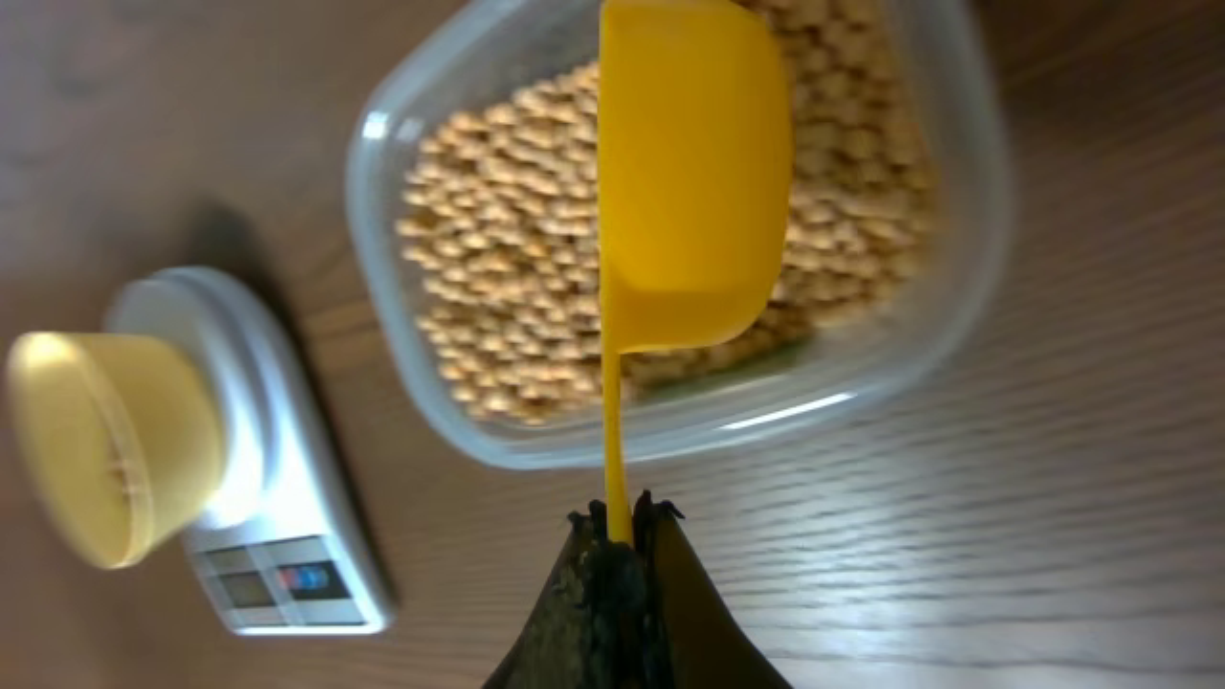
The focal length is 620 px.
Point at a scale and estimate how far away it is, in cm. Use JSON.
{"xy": [274, 542], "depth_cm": 34.0}
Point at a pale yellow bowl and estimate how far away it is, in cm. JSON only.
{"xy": [111, 400], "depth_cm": 26.3}
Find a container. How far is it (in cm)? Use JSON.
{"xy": [512, 41], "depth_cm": 15.6}
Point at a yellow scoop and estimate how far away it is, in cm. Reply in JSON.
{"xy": [695, 113], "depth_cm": 10.2}
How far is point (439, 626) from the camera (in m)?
0.32
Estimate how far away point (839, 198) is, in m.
0.15
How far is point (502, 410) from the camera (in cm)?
18.0
